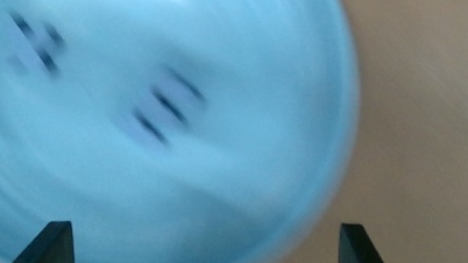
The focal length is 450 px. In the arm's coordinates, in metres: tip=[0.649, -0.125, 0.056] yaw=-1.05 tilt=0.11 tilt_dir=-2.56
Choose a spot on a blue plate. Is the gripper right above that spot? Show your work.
Blue plate: at (118, 50)
Spot straight below the gripper: (212, 186)
Error right in the picture ≈ -0.041 m
Error up in the picture ≈ 0.066 m
Picture right, in the arm's axes = (cos(yaw), sin(yaw)) = (cos(-1.05), sin(-1.05)) = (0.498, -0.867)
Picture up, in the arm's axes = (-sin(yaw), cos(yaw)) = (0.867, 0.498)
Move = error right × picture right + error up × picture up = -0.041 × (0.498, -0.867) + 0.066 × (0.867, 0.498) = (0.037, 0.068) m
New position = tip + move = (0.649, -0.125) + (0.037, 0.068) = (0.686, -0.057) m
Distance to move = √(0.037² + 0.068²) = 0.077 m
Lined up (within 0.02 m)? 0.077 ≥ 0.02, so no
